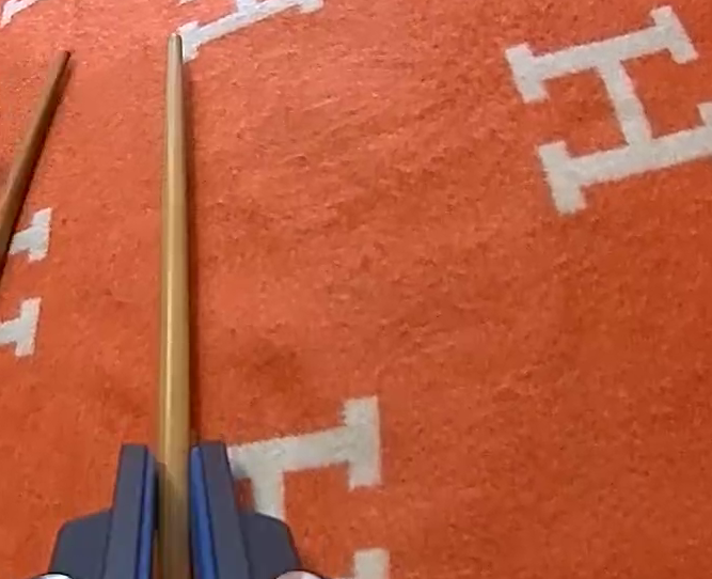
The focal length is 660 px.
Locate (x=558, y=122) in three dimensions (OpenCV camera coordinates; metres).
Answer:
(0.045, -0.035, 0.133)

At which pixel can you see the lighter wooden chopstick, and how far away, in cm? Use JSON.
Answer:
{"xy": [174, 253], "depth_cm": 14.3}

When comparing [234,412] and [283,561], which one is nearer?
[283,561]

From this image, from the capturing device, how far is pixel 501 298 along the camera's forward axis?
0.123m

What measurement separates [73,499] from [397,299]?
0.084 meters

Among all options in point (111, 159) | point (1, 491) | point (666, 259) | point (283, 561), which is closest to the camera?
point (283, 561)

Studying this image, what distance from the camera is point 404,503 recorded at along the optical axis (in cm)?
11.3

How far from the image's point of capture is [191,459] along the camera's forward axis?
11.0 centimetres

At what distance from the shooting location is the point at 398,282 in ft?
0.428

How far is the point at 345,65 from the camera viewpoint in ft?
0.509

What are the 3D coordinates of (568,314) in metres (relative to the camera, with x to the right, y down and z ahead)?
(0.040, 0.004, 0.118)

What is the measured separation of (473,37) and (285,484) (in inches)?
4.27

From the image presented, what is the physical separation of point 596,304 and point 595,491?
0.110 ft

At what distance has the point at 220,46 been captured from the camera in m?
0.171

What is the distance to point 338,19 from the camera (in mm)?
162

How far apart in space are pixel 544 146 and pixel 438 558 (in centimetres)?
8.2

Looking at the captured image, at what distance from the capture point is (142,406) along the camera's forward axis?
13.6 cm

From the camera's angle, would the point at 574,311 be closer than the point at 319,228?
Yes
